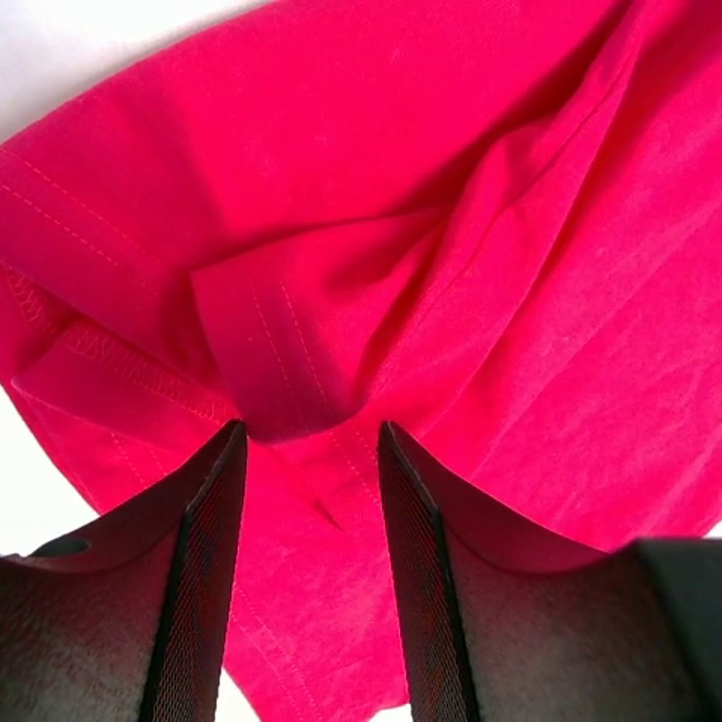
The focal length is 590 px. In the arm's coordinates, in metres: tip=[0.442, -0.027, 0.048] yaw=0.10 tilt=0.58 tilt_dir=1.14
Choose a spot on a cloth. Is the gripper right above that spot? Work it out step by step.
Cloth: at (500, 226)
Where the gripper would land: (306, 431)
Offset right in the picture: about 0.054 m
Offset up in the picture: about 0.049 m
Picture right, in the arm's axes = (cos(yaw), sin(yaw)) = (cos(0.10), sin(0.10)) = (0.995, 0.100)
Picture up, in the arm's axes = (-sin(yaw), cos(yaw)) = (-0.100, 0.995)
Move = offset right * picture right + offset up * picture up = 0.054 * (0.995, 0.100) + 0.049 * (-0.100, 0.995) = (0.049, 0.054) m
Target = tip + move = (0.442, -0.027) + (0.049, 0.054) = (0.491, 0.027) m
Length of the move = sqrt(0.049^2 + 0.054^2) = 0.073 m
Lined up (within 0.02 m)? 0.073 >= 0.02, so no
